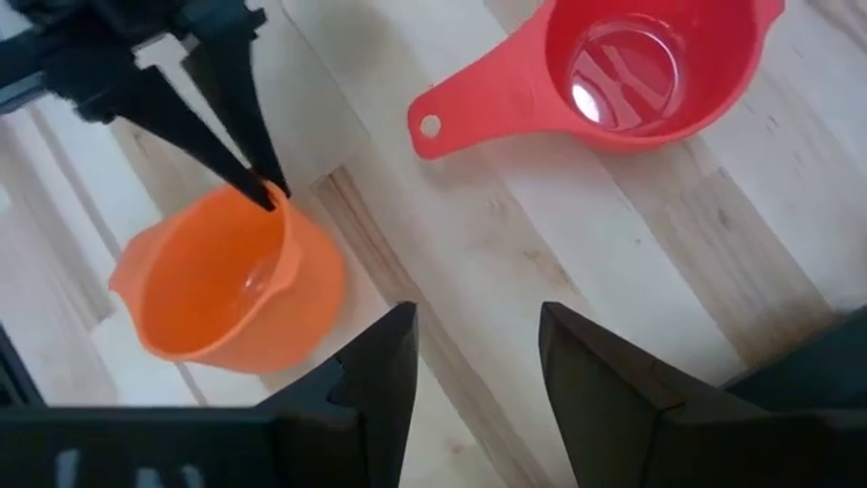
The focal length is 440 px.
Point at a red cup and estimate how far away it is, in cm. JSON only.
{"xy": [621, 72], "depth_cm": 20.7}
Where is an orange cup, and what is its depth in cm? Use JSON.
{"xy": [226, 278], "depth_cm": 23.4}
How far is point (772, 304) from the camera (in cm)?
19.9
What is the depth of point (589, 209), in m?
0.216
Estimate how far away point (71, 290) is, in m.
0.278
